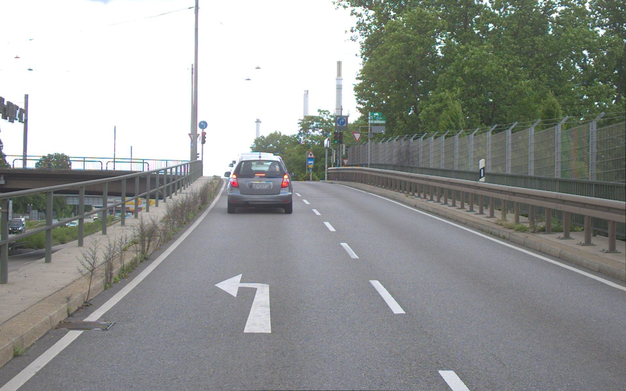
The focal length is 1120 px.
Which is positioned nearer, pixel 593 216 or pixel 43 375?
pixel 43 375

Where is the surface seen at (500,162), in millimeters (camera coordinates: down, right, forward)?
(-798, 5303, 31232)

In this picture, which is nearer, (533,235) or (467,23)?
(533,235)

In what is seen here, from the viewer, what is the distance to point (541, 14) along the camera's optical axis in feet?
201

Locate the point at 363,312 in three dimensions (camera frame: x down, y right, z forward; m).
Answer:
(1.26, 0.55, 11.67)

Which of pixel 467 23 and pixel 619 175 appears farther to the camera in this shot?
pixel 467 23

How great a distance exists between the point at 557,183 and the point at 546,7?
42.7 m

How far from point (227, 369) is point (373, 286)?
573 centimetres

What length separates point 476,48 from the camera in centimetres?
5899

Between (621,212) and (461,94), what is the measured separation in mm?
38810

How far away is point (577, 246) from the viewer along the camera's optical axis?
1864cm

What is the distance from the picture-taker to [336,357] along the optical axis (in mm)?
9043

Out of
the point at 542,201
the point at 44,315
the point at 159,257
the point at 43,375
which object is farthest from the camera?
the point at 542,201

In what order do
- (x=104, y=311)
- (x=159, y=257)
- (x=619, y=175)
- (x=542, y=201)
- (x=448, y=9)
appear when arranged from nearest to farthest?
1. (x=104, y=311)
2. (x=159, y=257)
3. (x=619, y=175)
4. (x=542, y=201)
5. (x=448, y=9)

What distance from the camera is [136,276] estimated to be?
48.3ft

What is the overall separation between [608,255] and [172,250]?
23.4 feet

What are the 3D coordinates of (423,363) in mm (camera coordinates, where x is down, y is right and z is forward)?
(1347, 887, 8788)

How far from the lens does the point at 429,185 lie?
38.3 meters

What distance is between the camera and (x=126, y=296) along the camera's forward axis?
1276 cm

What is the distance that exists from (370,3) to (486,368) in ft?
200

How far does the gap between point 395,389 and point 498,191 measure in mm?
18863

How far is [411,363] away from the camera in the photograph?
8876mm

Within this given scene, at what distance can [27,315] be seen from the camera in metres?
10.3
